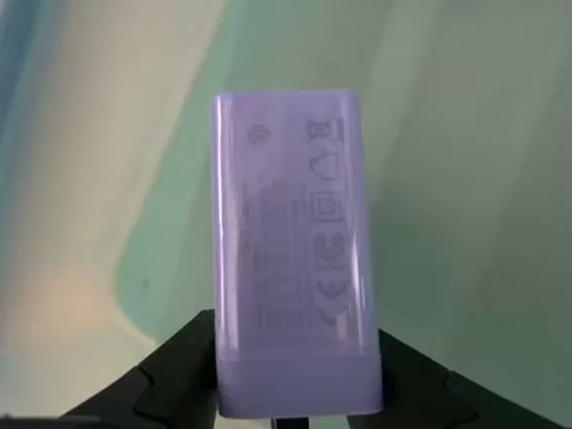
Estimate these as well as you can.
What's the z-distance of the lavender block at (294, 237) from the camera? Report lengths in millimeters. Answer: 82 mm
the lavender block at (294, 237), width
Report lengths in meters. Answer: 0.028 m
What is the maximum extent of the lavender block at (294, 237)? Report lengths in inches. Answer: 2.3 in
